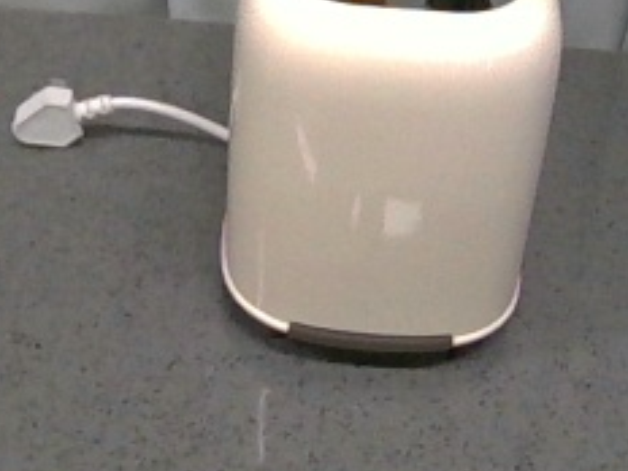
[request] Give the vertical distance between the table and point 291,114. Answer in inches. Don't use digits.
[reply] Five inches.
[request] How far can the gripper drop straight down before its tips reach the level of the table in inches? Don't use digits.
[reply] Eleven inches.
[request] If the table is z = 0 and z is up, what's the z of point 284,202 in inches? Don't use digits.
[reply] Three inches.
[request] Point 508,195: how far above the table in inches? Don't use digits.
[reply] Four inches.
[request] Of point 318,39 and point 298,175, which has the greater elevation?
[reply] Point 318,39.
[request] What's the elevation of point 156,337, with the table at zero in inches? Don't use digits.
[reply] Zero inches.
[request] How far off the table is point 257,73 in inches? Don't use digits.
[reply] Five inches.
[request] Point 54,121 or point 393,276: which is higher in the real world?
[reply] Point 393,276.
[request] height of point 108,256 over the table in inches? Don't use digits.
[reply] Zero inches.
